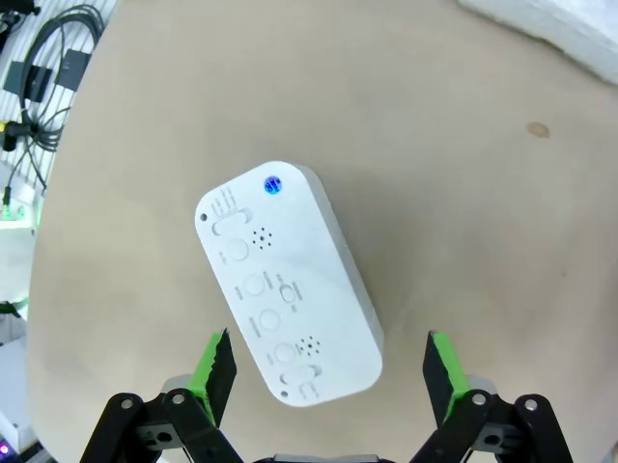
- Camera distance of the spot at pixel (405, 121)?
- Around 0.205 m.
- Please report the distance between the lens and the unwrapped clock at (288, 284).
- The unwrapped clock at (288, 284) sits about 0.180 m away.
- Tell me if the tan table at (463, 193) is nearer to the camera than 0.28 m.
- Yes.
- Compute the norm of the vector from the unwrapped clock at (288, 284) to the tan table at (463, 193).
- It's about 0.121 m.
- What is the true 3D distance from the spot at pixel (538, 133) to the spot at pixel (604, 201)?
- It comes to 0.072 m.
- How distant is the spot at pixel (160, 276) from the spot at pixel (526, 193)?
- roughly 0.265 m
